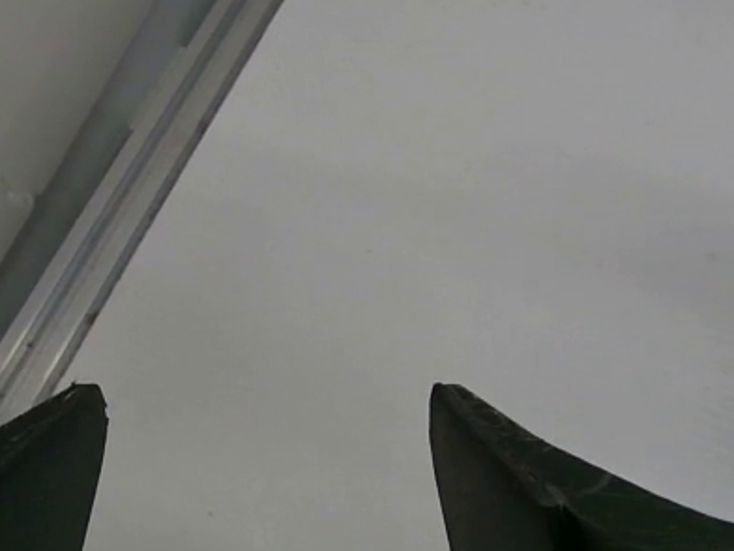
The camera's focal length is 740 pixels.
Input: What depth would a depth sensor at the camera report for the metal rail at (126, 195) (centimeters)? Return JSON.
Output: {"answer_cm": 38.0}
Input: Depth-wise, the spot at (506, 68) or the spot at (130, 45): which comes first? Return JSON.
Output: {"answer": "spot at (506, 68)"}
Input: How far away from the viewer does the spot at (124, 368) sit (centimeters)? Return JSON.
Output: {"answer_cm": 31.4}
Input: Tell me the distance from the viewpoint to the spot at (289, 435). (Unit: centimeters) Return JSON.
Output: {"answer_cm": 30.3}
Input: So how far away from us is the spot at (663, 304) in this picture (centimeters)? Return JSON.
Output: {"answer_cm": 33.7}
